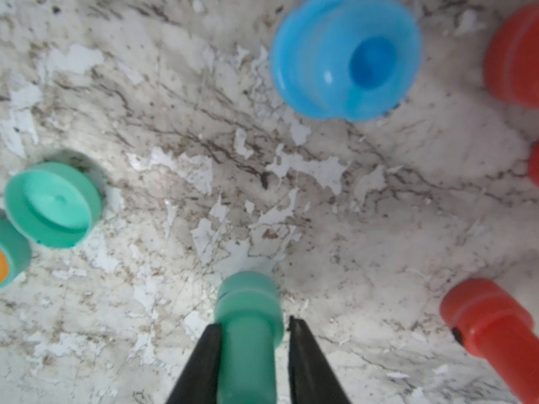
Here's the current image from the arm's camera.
(1) If the small teal plastic cylinder @ (255,385) slides right in the image, does the sideways gap between it and the round teal cap @ (52,202) get smaller?
Solution: No
(2) Which way, leftward or rightward in the camera's view, must the small teal plastic cylinder @ (255,385) be slid to knock into the round teal cap @ (52,202)?
Solution: Leftward
(3) Which of the small teal plastic cylinder @ (255,385) or the round teal cap @ (52,202) has the larger y coordinate if y increases upward in the image?
Solution: The round teal cap
